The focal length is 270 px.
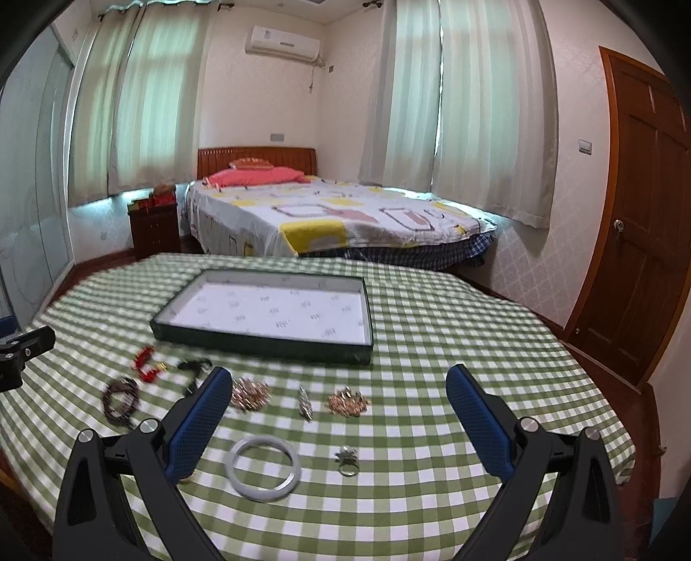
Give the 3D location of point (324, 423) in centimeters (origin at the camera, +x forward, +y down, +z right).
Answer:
(25.4, 13.2, -1.3)

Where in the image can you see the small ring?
(347, 464)

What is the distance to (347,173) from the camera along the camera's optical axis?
2465mm

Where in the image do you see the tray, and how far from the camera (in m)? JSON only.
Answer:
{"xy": [259, 341], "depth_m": 0.322}

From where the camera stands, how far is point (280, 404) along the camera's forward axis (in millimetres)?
270

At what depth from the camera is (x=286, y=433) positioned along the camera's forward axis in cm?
23.7

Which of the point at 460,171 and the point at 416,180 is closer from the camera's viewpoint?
the point at 460,171

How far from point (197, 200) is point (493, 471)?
6.796 ft

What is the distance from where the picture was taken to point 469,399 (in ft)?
0.28

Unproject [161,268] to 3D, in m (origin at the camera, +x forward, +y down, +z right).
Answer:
(0.564, -0.071, -0.446)

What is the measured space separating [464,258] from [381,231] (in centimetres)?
73.2

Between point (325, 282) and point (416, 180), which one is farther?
point (416, 180)

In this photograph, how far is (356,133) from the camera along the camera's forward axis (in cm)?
221.8

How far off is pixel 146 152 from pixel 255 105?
4.013 ft

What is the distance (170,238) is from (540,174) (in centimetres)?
274.3

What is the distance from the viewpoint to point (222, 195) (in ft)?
4.73

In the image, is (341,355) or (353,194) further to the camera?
(353,194)

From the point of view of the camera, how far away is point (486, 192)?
1.36 meters

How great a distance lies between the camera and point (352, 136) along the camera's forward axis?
7.434 feet
